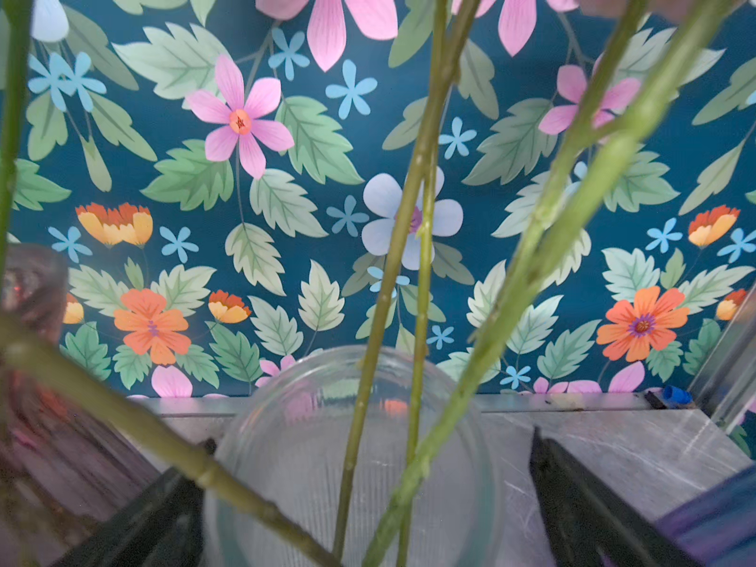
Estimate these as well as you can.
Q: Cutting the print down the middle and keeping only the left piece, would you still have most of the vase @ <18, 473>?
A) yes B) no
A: A) yes
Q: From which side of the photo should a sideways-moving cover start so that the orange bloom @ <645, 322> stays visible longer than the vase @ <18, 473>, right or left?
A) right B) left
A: B) left
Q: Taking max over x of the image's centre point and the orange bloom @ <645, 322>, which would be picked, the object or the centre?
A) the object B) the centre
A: A) the object
